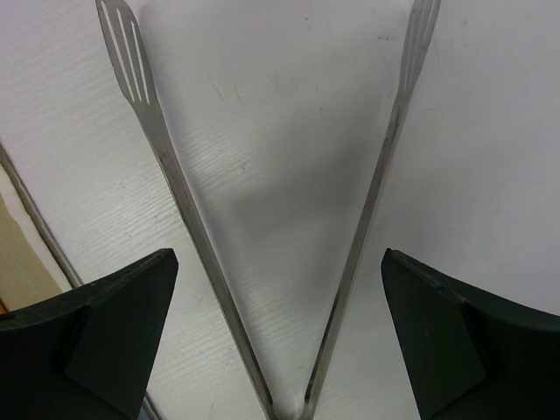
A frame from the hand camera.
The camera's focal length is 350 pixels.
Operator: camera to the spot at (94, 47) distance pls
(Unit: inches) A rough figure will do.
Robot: about 7 inches
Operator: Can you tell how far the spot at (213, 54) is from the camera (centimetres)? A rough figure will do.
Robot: about 19 centimetres
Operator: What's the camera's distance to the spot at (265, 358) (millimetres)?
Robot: about 215 millimetres
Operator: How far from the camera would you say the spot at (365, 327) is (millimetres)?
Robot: about 215 millimetres
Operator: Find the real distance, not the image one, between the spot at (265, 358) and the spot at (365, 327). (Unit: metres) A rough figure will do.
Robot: about 0.07 metres
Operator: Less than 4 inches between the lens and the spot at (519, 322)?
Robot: yes
